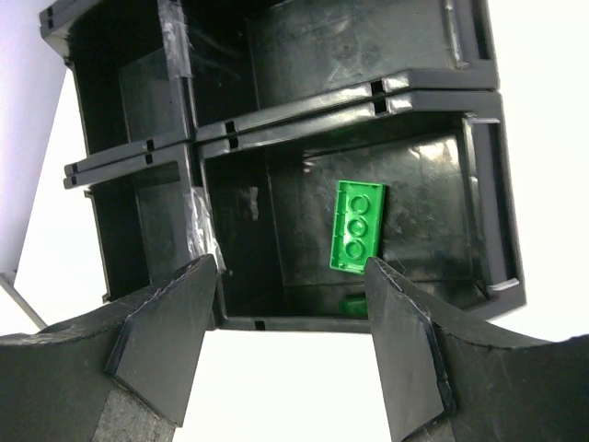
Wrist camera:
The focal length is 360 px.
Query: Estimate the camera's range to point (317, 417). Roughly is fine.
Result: 30 cm
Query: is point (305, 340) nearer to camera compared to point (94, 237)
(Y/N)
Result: Y
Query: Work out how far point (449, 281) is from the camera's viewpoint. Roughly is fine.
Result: 24 cm
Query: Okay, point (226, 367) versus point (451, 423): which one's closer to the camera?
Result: Point (451, 423)
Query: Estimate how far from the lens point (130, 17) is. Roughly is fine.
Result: 28 cm
